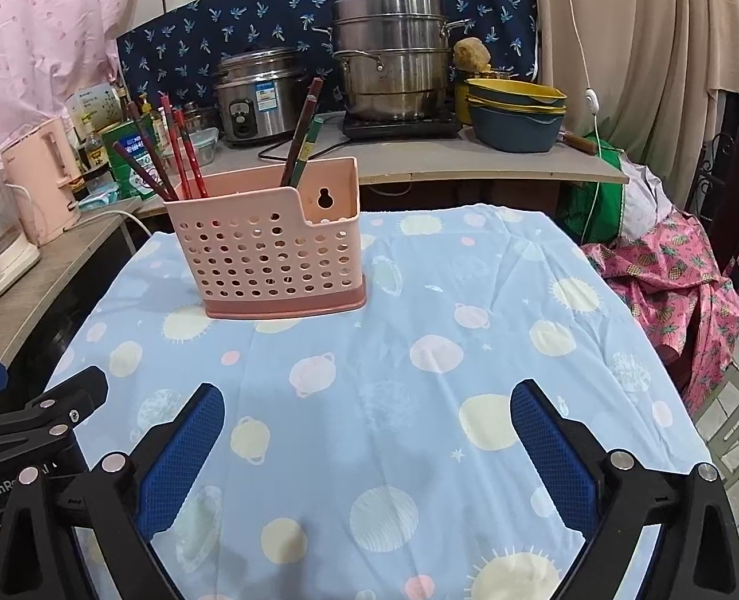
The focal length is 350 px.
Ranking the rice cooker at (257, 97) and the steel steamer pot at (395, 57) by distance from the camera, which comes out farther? The rice cooker is deeper.
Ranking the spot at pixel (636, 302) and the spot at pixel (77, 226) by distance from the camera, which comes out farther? The spot at pixel (636, 302) is deeper.
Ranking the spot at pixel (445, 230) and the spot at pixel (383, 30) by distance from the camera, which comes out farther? The spot at pixel (383, 30) is deeper.
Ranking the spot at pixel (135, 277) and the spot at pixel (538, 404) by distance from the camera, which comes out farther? The spot at pixel (135, 277) is deeper.
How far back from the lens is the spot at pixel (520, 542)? 18.1 cm.
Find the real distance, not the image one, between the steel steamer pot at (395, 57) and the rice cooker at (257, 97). Approximately 35.8 cm.
